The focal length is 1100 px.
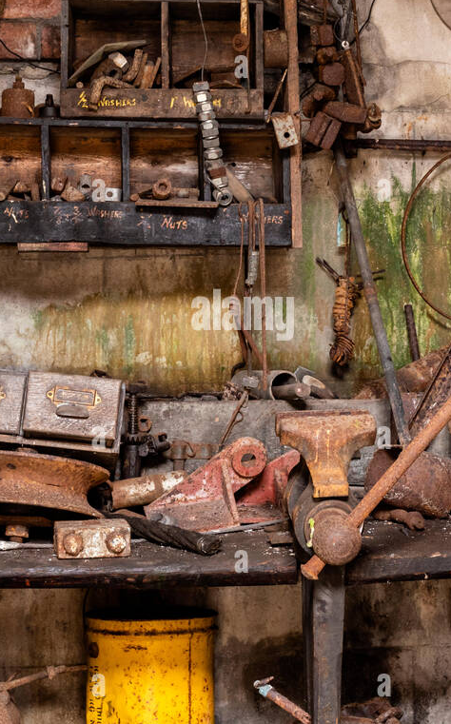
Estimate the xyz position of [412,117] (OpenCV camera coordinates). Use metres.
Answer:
(0.86, -1.13, 5.07)

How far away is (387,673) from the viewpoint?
490 centimetres

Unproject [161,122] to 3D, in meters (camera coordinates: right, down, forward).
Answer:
(-0.26, -0.99, 4.56)

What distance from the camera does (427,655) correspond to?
494cm

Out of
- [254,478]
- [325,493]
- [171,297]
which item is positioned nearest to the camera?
[325,493]

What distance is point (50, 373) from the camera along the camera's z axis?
422cm

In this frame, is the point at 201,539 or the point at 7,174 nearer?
the point at 201,539

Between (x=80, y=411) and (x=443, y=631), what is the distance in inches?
80.2

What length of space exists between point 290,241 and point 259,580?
1.57 metres

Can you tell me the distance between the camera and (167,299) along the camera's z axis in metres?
5.03

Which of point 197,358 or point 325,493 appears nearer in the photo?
point 325,493

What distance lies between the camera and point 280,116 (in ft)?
15.0

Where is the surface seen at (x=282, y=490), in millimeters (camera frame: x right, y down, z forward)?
(212, 480, 4131)

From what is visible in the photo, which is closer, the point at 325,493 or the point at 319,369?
the point at 325,493

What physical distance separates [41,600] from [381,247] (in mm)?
2203

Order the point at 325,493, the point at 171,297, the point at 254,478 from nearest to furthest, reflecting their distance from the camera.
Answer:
the point at 325,493 → the point at 254,478 → the point at 171,297

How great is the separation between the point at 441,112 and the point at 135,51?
144cm

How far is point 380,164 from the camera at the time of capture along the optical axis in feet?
16.6

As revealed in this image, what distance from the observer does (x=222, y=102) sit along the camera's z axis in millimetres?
4569

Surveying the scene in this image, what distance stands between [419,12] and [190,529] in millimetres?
2658

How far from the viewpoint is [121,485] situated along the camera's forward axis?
13.8ft

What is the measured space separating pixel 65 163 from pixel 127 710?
2.30 metres

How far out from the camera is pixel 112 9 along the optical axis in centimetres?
477
